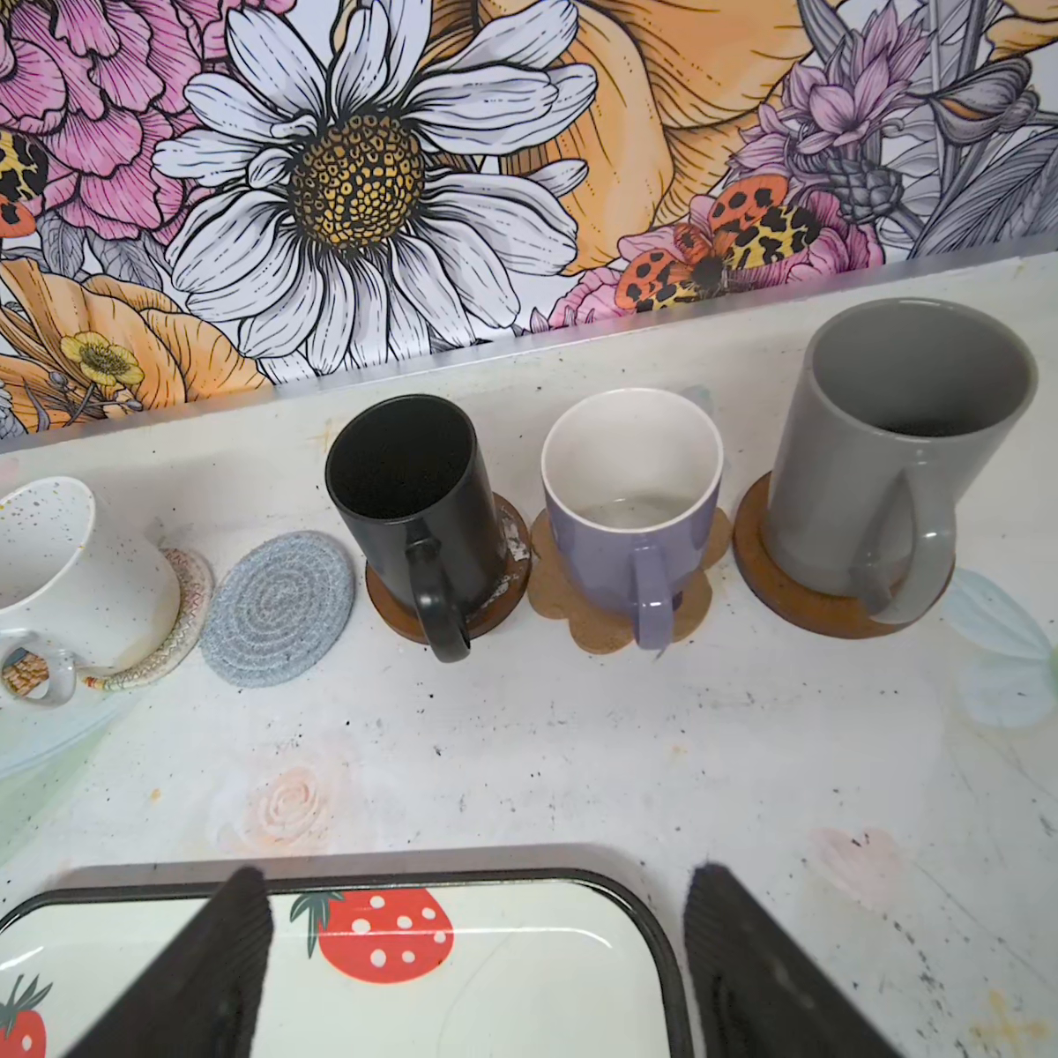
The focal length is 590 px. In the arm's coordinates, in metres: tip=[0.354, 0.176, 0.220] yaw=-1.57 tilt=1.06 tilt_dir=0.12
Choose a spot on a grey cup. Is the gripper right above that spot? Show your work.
Grey cup: pixel (913, 394)
Going straight down, the gripper lands at: (572, 948)
Offset right in the image ~ 0.188 m
Offset up in the image ~ 0.205 m
Image right, in the arm's axes = (cos(yaw), sin(yaw)) = (cos(-1.57), sin(-1.57)) = (0.001, -1.000)
Image up, in the arm's axes = (-sin(yaw), cos(yaw)) = (1.000, 0.001)
Move = offset right * image right + offset up * image up = 0.188 * (0.001, -1.000) + 0.205 * (1.000, 0.001) = (0.205, -0.188) m
Goal = tip + move = (0.354, 0.176) + (0.205, -0.188) = (0.559, -0.012) m
Distance to move = sqrt(0.205**2 + (-0.188)**2) = 0.278 m
Lined up (within 0.02 m)? 0.278 >= 0.02, so no
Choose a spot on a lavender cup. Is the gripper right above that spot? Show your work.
Lavender cup: pixel (631, 453)
Going straight down, the gripper lands at: (572, 948)
Offset right in the image ~ 0.059 m
Offset up in the image ~ 0.222 m
Image right, in the arm's axes = (cos(yaw), sin(yaw)) = (cos(-1.57), sin(-1.57)) = (0.001, -1.000)
Image up, in the arm's axes = (-sin(yaw), cos(yaw)) = (1.000, 0.001)
Move = offset right * image right + offset up * image up = 0.059 * (0.001, -1.000) + 0.222 * (1.000, 0.001) = (0.222, -0.059) m
Goal = tip + move = (0.354, 0.176) + (0.222, -0.059) = (0.576, 0.117) m
Distance to move = sqrt(0.222**2 + (-0.059)**2) = 0.230 m
Lined up (within 0.02 m)? 0.230 >= 0.02, so no
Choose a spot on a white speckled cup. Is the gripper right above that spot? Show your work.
White speckled cup: pixel (14, 570)
Going straight down, the gripper lands at: (572, 948)
Offset right in the image ~ -0.324 m
Offset up in the image ~ 0.193 m
Image right, in the arm's axes = (cos(yaw), sin(yaw)) = (cos(-1.57), sin(-1.57)) = (0.001, -1.000)
Image up, in the arm's axes = (-sin(yaw), cos(yaw)) = (1.000, 0.001)
Move = offset right * image right + offset up * image up = -0.324 * (0.001, -1.000) + 0.193 * (1.000, 0.001) = (0.193, 0.324) m
Goal = tip + move = (0.354, 0.176) + (0.193, 0.324) = (0.547, 0.500) m
Distance to move = sqrt(0.193**2 + 0.324**2) = 0.377 m
Lined up (within 0.02 m)? 0.377 >= 0.02, so no
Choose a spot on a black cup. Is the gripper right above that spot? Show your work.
Black cup: pixel (402, 472)
Going straight down, the gripper lands at: (572, 948)
Offset right in the image ~ -0.072 m
Offset up in the image ~ 0.219 m
Image right, in the arm's axes = (cos(yaw), sin(yaw)) = (cos(-1.57), sin(-1.57)) = (0.001, -1.000)
Image up, in the arm's axes = (-sin(yaw), cos(yaw)) = (1.000, 0.001)
Move = offset right * image right + offset up * image up = -0.072 * (0.001, -1.000) + 0.219 * (1.000, 0.001) = (0.219, 0.072) m
Goal = tip + move = (0.354, 0.176) + (0.219, 0.072) = (0.573, 0.248) m
Distance to move = sqrt(0.219**2 + 0.072**2) = 0.231 m
Lined up (within 0.02 m)? 0.231 >= 0.02, so no
